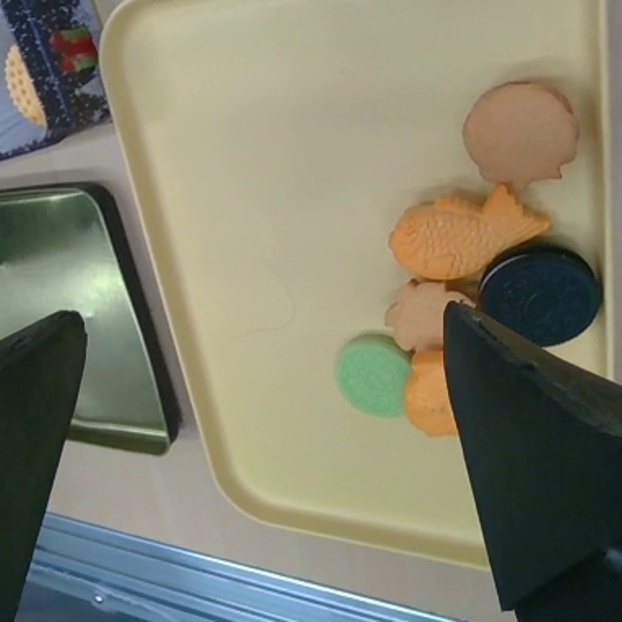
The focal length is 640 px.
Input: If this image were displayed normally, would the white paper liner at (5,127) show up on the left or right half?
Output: Left.
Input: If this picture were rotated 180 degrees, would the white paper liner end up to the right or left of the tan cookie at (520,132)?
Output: Right.
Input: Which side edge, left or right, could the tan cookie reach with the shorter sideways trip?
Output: Right.
